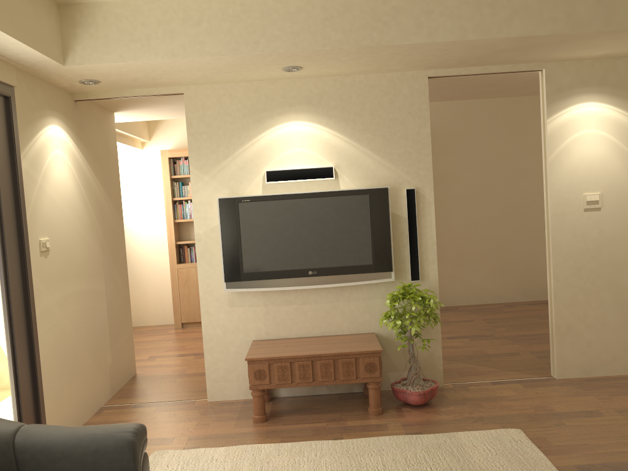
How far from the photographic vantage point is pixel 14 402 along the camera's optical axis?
337 centimetres

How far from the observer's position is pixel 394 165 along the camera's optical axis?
4.42m

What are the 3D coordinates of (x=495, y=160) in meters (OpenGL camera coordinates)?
(2.55, 1.05, -7.65)

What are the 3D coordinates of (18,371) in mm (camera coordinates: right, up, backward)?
(-1847, -850, -3402)

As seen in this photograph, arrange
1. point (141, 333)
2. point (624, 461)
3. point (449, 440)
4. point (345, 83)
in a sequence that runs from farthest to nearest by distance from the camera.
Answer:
point (141, 333), point (345, 83), point (449, 440), point (624, 461)

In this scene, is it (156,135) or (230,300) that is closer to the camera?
(230,300)

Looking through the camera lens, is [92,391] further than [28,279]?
Yes

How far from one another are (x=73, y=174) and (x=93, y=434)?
8.32 feet

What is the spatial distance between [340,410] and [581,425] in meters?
1.66

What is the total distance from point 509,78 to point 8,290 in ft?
14.3

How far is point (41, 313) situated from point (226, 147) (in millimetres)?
1832

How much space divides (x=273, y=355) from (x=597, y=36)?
317 centimetres

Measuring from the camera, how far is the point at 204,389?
4.86 m

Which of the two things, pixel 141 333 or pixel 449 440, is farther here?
pixel 141 333

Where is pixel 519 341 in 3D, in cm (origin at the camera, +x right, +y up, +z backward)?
(217, -112, -574)

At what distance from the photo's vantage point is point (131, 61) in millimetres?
3596

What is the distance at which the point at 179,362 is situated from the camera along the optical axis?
5762mm

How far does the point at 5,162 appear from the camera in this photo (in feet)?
11.2

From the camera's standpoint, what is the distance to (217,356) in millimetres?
4510

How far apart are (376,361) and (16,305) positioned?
244 cm

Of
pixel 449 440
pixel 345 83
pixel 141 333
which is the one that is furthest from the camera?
pixel 141 333

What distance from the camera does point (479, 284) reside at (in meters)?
7.75

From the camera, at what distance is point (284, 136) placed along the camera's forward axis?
4405mm
